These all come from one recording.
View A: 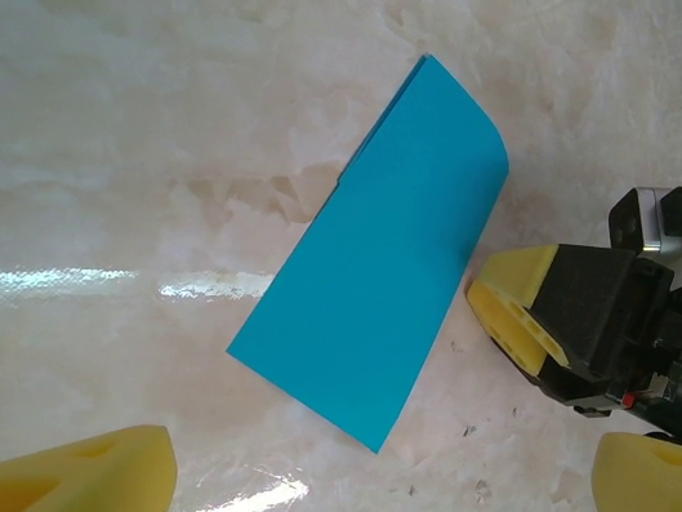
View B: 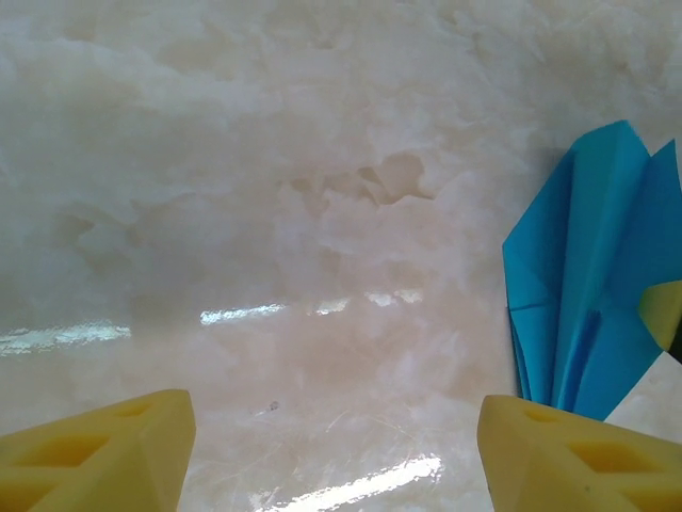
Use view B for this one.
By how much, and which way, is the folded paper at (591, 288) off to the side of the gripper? Looks like 5.4 inches to the right.
